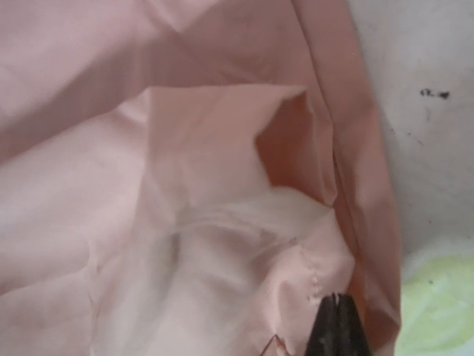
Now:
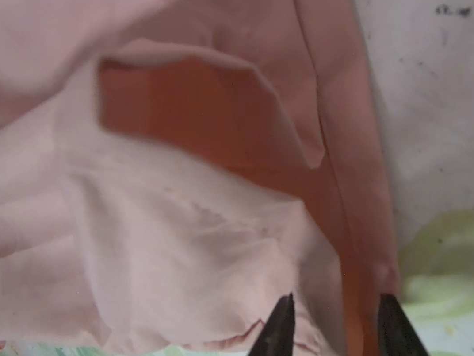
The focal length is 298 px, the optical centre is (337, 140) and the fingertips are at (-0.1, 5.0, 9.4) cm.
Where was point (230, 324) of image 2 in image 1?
[245, 354]
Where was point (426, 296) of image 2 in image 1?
[421, 331]
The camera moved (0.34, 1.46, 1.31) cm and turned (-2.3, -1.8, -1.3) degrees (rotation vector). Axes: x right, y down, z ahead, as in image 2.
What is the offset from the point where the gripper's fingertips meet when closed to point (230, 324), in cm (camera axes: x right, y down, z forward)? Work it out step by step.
Match in image 1: (245, 354)
Lens distortion: small, but non-square pixels can throw off triangulation
Depth ≈ 12.8 cm
Right of the camera ≈ -4.6 cm
Down from the camera ≈ 7.4 cm
From the fingertips = (right, down, depth) - fingertips = (-4.6, 7.4, 12.8) - (-0.1, 5.0, 9.4) = (-4.5, 2.4, 3.4) cm
Would the fingertips close on that exact spot? no
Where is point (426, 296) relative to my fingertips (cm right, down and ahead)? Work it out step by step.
Match in image 1: (421, 331)
Lens distortion: small, but non-square pixels can throw off triangulation
Depth ≈ 10.7 cm
Right of the camera ≈ 3.2 cm
Down from the camera ≈ 5.2 cm
From the fingertips = (right, down, depth) - fingertips = (3.2, 5.2, 10.7) - (-0.1, 5.0, 9.4) = (3.3, 0.2, 1.3) cm
Would the fingertips close on that exact spot? maybe
